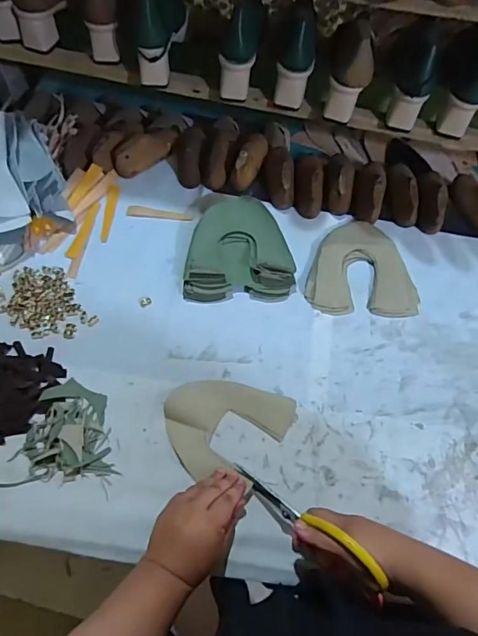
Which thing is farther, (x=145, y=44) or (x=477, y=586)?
(x=145, y=44)

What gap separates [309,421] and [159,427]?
0.673ft

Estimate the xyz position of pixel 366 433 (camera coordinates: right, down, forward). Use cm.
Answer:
(17.5, 15.9, 61.7)

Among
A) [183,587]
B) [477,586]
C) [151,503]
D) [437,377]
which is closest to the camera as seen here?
[477,586]

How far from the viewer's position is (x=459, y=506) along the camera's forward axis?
0.58 meters

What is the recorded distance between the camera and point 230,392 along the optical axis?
626 mm

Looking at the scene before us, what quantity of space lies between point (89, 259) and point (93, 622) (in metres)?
0.50

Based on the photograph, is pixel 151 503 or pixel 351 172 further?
pixel 351 172

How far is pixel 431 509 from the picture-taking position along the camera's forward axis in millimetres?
580

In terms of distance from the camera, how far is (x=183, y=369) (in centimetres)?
65.2

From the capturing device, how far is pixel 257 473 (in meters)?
0.58

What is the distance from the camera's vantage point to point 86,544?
52.8 centimetres

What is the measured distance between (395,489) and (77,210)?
0.66m

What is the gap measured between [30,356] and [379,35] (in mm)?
919

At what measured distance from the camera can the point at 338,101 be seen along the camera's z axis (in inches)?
28.11

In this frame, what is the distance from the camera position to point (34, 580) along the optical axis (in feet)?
3.90

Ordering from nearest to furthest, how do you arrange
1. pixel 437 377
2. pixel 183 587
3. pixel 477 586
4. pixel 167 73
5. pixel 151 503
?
pixel 477 586 < pixel 183 587 < pixel 151 503 < pixel 437 377 < pixel 167 73

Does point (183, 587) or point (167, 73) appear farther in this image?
point (167, 73)

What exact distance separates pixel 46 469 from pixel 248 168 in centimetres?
56.2

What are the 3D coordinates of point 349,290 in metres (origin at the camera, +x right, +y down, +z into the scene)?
(0.178, -0.044, 0.719)

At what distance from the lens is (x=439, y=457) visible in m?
0.61

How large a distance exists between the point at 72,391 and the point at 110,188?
1.232 feet

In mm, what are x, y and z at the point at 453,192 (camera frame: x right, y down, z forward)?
(392, -229, 821)
